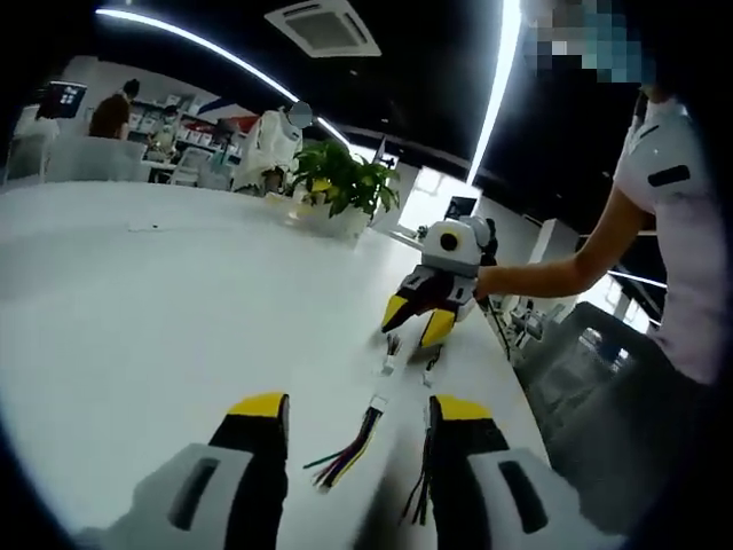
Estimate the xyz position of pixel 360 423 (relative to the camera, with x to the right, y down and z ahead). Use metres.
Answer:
(-0.003, 0.092, 0.140)

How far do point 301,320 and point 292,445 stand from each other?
14.2 cm

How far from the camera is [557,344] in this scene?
0.911ft

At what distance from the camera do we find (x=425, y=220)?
16.639 ft

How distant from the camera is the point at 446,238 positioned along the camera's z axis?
0.28m

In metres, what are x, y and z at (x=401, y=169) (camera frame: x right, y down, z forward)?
(0.836, -2.650, 5.139)

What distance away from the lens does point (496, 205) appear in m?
4.72

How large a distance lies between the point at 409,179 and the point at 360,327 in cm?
551.6

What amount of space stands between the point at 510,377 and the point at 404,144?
5.35 meters

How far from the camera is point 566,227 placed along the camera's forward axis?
11.682ft

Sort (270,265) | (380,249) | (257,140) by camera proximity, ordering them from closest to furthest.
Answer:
(270,265), (380,249), (257,140)

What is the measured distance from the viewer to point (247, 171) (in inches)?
47.37

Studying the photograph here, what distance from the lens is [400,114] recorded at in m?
3.39

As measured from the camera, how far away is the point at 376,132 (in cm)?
452.2

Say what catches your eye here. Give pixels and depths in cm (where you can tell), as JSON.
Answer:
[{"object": "potted plant", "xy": [344, 189], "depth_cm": 68.4}, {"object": "darker cable", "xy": [419, 481]}, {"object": "white table", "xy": [139, 298]}]

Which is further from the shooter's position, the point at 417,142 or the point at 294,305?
the point at 417,142

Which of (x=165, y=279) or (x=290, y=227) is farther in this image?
(x=290, y=227)

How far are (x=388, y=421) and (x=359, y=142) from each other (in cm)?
605.0
